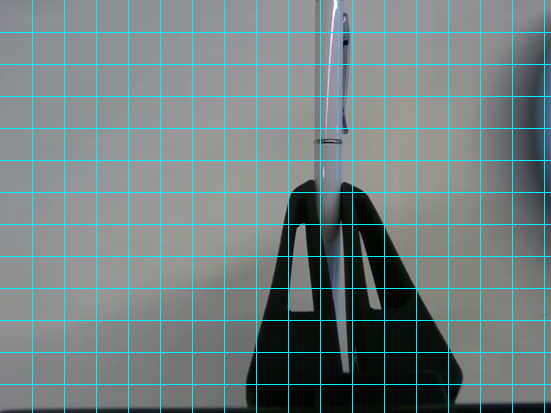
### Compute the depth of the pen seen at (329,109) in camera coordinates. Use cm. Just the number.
11.9

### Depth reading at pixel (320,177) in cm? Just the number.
11.9

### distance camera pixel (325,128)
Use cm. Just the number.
11.9

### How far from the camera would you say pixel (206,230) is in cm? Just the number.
18.5

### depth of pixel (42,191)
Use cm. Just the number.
18.7

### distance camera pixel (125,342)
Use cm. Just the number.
17.9

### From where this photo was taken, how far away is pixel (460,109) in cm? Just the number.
19.2

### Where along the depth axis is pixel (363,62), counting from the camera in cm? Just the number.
19.5

